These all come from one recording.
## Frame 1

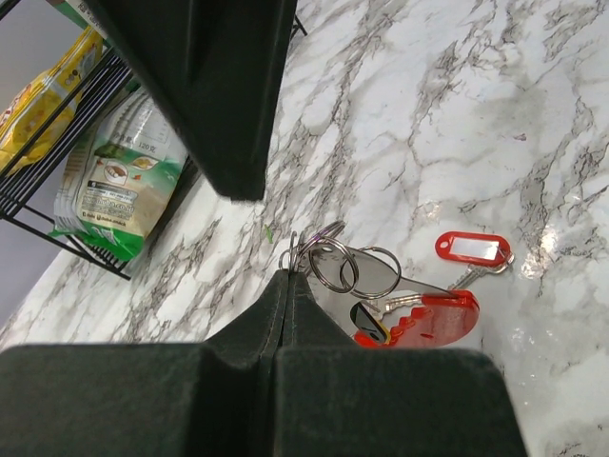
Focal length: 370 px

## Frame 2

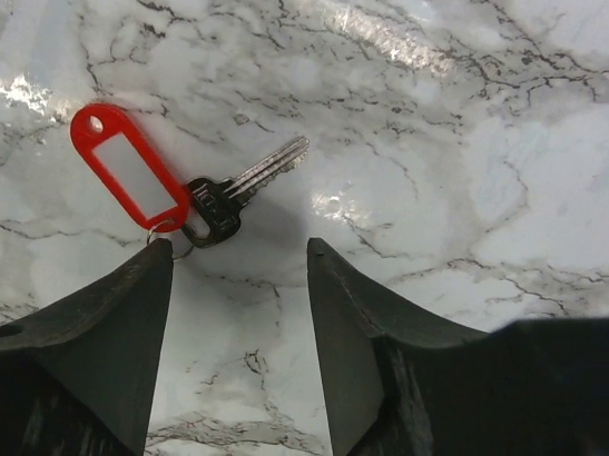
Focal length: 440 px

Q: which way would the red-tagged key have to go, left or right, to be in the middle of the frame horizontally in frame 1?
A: left
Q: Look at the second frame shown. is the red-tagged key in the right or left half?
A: left
